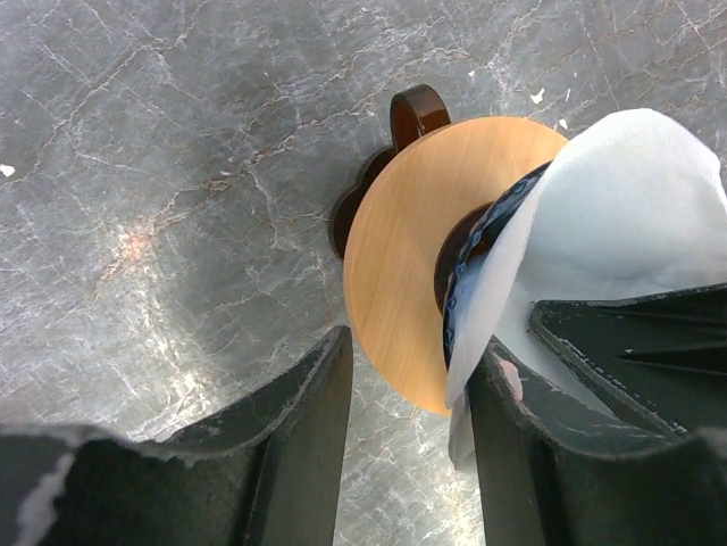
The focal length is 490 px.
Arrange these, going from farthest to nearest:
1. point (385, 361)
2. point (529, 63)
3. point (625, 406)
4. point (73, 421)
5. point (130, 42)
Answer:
point (529, 63) > point (73, 421) > point (130, 42) > point (385, 361) > point (625, 406)

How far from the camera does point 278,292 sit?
0.859 ft

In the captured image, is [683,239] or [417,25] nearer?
[683,239]

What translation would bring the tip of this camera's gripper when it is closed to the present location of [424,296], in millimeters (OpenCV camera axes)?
(9, -10, 33)

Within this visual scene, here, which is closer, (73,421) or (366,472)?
(73,421)

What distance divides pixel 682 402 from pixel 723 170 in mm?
306

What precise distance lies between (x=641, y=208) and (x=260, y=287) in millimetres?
182

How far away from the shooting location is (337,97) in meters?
0.251

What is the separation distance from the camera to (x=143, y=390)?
0.251 m

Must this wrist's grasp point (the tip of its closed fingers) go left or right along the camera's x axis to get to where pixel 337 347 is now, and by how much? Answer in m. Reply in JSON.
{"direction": "left", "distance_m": 0.020}

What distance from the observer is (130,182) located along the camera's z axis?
0.232 m

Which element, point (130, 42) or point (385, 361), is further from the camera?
point (130, 42)

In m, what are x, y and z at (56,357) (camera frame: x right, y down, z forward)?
(-0.139, 0.039, 0.237)

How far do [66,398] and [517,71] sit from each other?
0.289 meters

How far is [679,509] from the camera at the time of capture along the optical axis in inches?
1.35

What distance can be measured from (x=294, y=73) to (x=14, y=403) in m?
0.198

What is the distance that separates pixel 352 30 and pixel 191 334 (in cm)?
17.1

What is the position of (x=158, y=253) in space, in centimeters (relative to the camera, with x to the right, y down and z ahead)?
(-9.5, -0.9, 24.1)

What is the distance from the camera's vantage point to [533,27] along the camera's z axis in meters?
0.275

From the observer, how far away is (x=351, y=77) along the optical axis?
0.251 meters

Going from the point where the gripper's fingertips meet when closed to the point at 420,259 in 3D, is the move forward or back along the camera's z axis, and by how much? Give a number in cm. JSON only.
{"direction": "forward", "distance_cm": 3.1}

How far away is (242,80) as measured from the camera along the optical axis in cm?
23.7

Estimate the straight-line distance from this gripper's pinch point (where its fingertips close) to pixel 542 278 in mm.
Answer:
55

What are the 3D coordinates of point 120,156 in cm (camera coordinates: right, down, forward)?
(-10.7, -5.2, 22.9)

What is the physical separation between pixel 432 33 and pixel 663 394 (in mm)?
213

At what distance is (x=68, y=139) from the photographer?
0.729 feet

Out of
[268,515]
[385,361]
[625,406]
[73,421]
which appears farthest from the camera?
[73,421]
